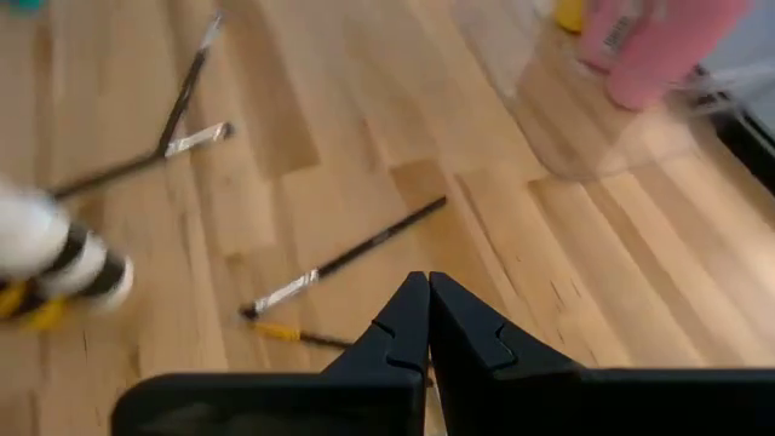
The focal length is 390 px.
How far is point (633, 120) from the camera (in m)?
0.33
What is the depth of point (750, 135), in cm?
30.9
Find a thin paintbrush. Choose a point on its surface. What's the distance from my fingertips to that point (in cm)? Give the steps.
Where the fingertips would meet: at (432, 285), depth ≈ 10.9 cm
Thin paintbrush: at (251, 310), depth ≈ 23.0 cm
Ahead = object depth - fingertip depth = 23.0 - 10.9 = 12.1 cm
Right of the fingertips ≈ -9.5 cm
Down from the fingertips ≈ 3.6 cm
Total distance = √(ahead² + right² + down²) = √(12.1² + (-9.5)² + 3.6²) = 15.8 cm
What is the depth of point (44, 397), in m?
0.20
